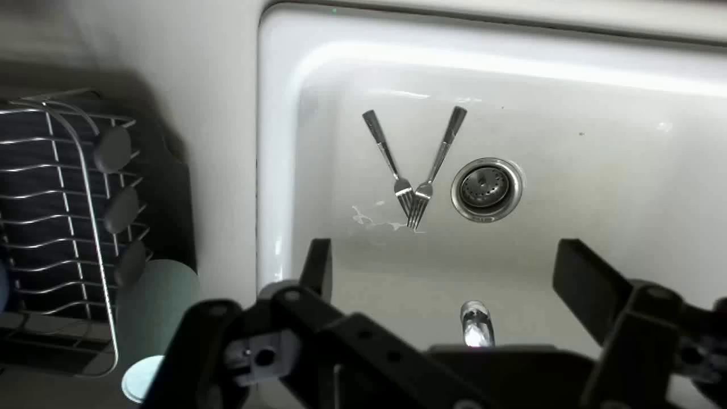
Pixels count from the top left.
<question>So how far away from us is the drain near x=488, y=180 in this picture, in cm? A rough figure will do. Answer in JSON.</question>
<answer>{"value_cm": 56}</answer>
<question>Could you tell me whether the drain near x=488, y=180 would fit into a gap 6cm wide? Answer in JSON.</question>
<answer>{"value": false}</answer>
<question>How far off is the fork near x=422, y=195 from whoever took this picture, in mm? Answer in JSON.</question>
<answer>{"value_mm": 598}</answer>
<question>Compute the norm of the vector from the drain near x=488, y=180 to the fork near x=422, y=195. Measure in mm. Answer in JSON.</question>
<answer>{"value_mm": 93}</answer>
